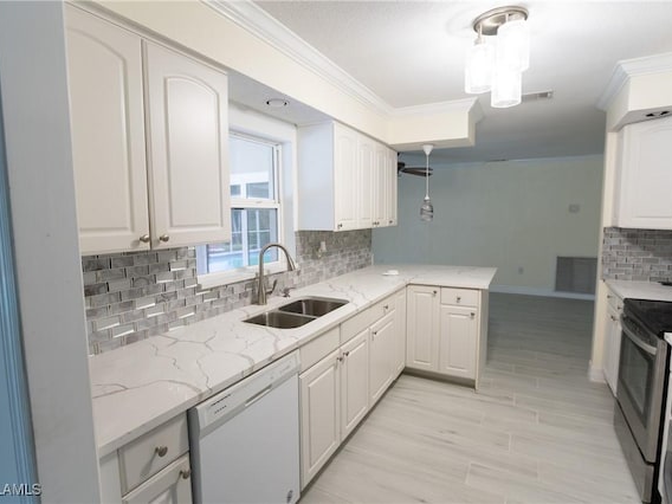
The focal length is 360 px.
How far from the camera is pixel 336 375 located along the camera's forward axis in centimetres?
207

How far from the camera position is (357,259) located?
12.4ft

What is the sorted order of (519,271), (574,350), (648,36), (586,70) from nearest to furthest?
(648,36)
(586,70)
(574,350)
(519,271)

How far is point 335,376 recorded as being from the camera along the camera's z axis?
6.74 ft

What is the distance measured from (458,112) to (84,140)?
287 centimetres

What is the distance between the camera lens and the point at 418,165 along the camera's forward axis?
646 cm

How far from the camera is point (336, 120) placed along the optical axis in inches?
102

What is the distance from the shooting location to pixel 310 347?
180 cm

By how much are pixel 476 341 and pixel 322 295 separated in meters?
1.37

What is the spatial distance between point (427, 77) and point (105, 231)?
2.29m

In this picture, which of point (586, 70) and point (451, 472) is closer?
point (451, 472)

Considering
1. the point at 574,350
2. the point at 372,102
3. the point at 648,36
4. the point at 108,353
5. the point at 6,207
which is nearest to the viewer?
the point at 6,207

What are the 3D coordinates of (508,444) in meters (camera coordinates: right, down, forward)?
(1.10, 1.23, 2.31)

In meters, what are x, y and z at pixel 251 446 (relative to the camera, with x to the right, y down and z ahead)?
(-0.33, 0.77, 1.43)

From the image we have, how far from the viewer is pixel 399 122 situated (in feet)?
11.3

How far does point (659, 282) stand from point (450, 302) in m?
1.70

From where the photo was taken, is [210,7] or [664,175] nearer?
[210,7]

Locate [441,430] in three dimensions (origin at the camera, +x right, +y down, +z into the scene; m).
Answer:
(0.73, 1.22, 2.47)

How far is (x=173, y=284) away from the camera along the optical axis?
5.92ft

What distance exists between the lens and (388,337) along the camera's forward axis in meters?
2.83

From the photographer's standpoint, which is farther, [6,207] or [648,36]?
[648,36]

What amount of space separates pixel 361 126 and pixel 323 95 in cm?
61

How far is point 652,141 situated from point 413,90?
5.82ft
